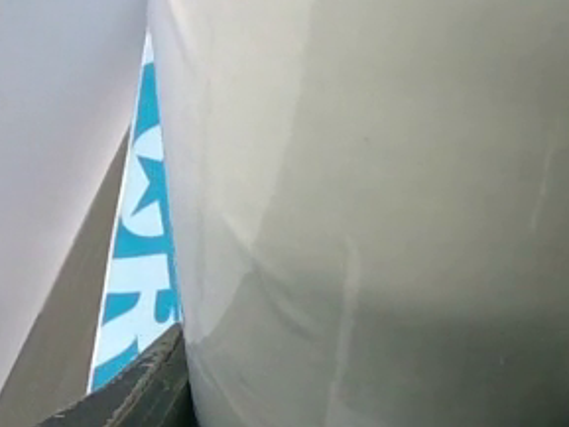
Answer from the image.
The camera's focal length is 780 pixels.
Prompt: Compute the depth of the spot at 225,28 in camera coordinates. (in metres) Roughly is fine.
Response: 0.06 metres

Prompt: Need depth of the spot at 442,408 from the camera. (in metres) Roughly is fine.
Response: 0.08 metres

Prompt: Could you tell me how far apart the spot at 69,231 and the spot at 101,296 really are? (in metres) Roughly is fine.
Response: 0.10 metres

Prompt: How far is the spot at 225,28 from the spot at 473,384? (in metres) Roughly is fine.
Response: 0.04 metres

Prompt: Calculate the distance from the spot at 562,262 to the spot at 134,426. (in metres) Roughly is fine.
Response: 0.06 metres

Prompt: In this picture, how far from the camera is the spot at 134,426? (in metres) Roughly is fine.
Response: 0.10 metres

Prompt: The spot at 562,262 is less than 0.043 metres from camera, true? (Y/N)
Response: N

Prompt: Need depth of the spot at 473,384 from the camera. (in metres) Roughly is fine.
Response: 0.08 metres

